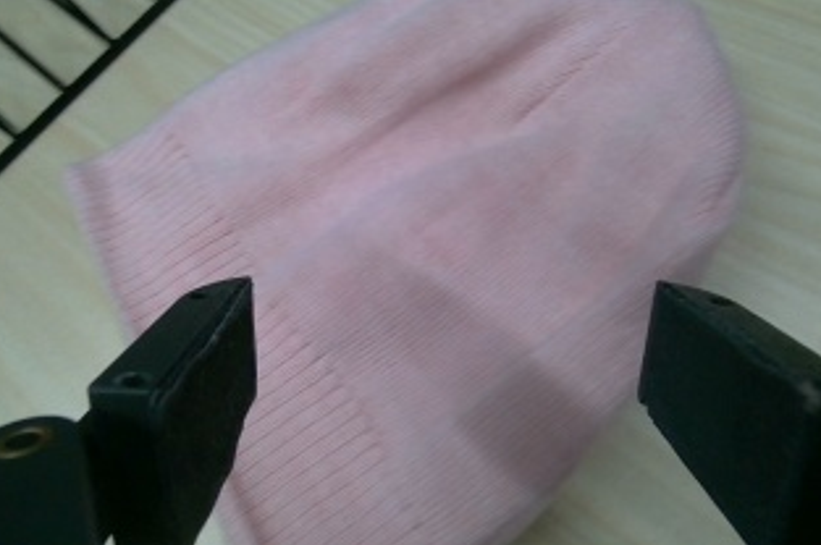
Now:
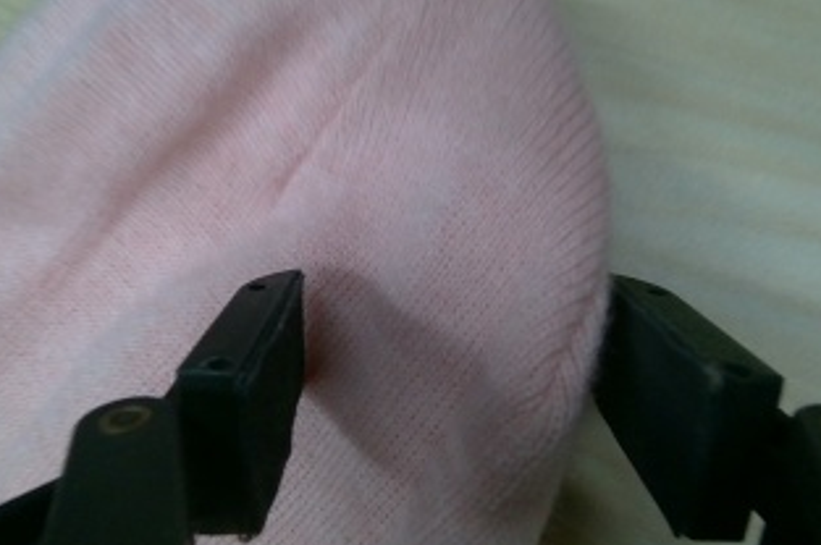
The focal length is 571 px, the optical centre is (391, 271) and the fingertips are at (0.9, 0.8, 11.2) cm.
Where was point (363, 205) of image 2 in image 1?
[578, 130]
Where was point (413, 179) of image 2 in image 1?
[617, 117]
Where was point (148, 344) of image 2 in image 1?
[397, 208]
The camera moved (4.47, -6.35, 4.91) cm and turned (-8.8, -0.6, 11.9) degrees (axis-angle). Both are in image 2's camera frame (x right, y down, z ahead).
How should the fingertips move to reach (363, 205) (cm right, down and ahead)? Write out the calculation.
In image 1: (578, 130)
Lens distortion: small
Corrected for the turn = (578, 130) rotated by (8.8, 0.6, -11.9) degrees = (551, -7)
Disparity in y = -7 - 205 = -212 px
Pixels from centre = -7 - 271 = -278 px
Depth = (focal length * move down - pixels from centre * move ahead) / disparity = (571 * (-6.35) - (-278) * 4.91) / (-212) = (-3625.85 - (-1364.98)) / (-212) = -2260.87 / (-212) = 10.7 cm
Right of the camera = (x - centre x) * depth / focal length = (363 - 391) * 10.7 / 571 = -0.5 cm
Down from the camera = (y - centre y) * depth / focal length = (205 - 271) * 10.7 / 571 = -1.2 cm
From the fingertips = (right, down, depth) - fingertips = (-0.5, -1.2, 10.7) - (0.9, 0.8, 11.2) = (-1.4, -2.0, -0.5) cm
Between the fingers? no
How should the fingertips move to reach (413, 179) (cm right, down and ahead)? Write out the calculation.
In image 1: (617, 117)
Lens distortion: small
Corrected for the turn = (617, 117) rotated by (8.8, 0.6, -11.9) degrees = (590, -30)
Disparity in y = -30 - 179 = -209 px
Pixels from centre = -30 - 271 = -301 px
Depth = (focal length * move down - pixels from centre * move ahead) / disparity = (571 * (-6.35) - (-301) * 4.91) / (-209) = (-3625.85 - (-1477.91)) / (-209) = -2147.94 / (-209) = 10.3 cm
Right of the camera = (x - centre x) * depth / focal length = (413 - 391) * 10.3 / 571 = 0.4 cm
Down from the camera = (y - centre y) * depth / focal length = (179 - 271) * 10.3 / 571 = -1.7 cm
From the fingertips = (right, down, depth) - fingertips = (0.4, -1.7, 10.3) - (0.9, 0.8, 11.2) = (-0.5, -2.5, -0.9) cm
Between the fingers? no
